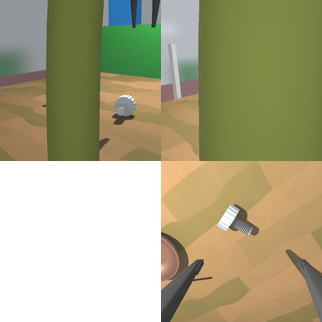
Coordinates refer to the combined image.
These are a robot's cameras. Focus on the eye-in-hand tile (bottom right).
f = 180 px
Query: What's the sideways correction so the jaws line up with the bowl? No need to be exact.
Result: 8 in to the left
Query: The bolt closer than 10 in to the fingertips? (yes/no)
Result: yes
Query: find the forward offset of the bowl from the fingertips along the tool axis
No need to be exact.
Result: 8 in
